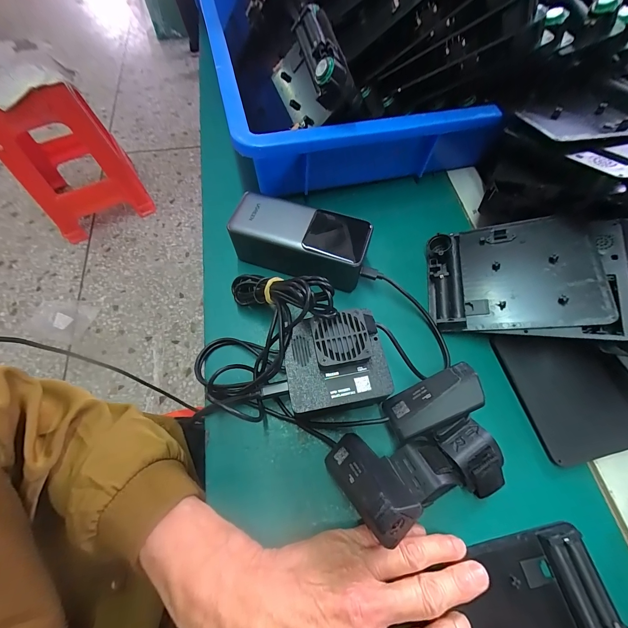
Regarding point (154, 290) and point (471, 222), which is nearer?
point (471, 222)

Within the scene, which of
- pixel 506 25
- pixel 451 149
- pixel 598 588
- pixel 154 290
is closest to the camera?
pixel 598 588

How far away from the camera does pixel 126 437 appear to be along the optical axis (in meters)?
0.24

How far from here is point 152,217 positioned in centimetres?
134.2

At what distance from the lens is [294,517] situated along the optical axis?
0.22 m

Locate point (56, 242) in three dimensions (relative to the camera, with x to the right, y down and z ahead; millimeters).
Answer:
(-1086, -300, 1274)

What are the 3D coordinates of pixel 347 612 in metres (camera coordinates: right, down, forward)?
(0.018, 0.160, 0.162)

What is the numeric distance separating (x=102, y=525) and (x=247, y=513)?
0.310 ft

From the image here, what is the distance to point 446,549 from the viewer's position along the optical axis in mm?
198

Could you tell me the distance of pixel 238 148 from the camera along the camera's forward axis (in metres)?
0.27

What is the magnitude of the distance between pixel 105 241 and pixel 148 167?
1.575 feet

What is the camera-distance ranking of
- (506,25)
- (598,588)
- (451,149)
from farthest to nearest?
(451,149) > (506,25) > (598,588)

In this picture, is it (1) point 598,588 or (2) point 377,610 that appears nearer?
(2) point 377,610

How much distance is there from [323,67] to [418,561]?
1.199 ft

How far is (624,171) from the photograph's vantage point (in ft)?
0.74

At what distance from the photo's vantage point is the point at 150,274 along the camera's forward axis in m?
1.21

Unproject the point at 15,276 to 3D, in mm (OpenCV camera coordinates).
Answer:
(-1192, -149, 1207)

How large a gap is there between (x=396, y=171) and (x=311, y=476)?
1.064 ft

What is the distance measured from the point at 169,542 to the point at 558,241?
0.38 metres

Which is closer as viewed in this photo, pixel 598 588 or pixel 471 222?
pixel 598 588

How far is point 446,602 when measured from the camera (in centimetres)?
18.2

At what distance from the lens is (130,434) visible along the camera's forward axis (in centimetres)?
24.0

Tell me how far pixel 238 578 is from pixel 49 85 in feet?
4.48
